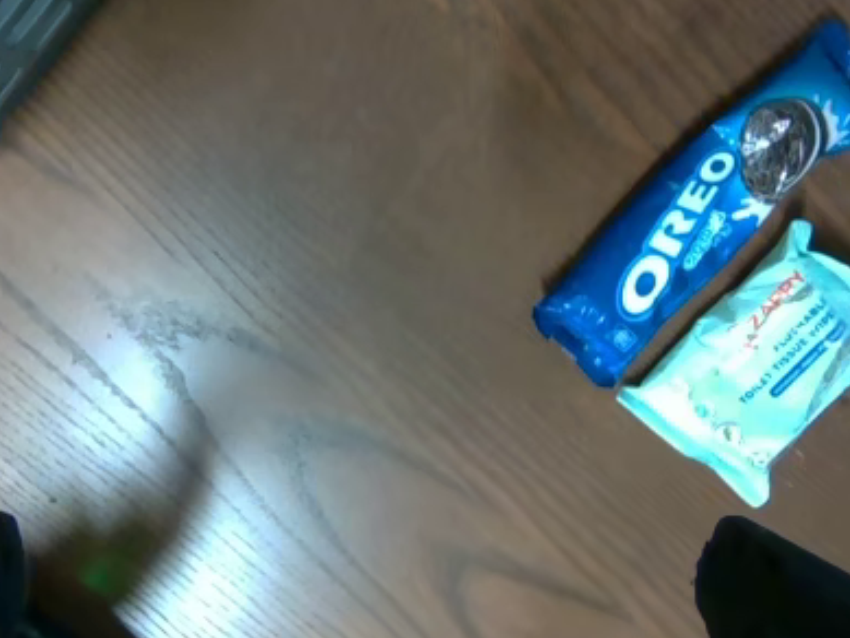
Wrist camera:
Is it a move to the right to line the TCP up with the green packet @ (805, 328)? Yes or no?
yes
how far do the fingers have to go forward to get to the green packet @ (805, 328)
[centimeters] Answer in a sentence.
That'd be 23.6 cm.
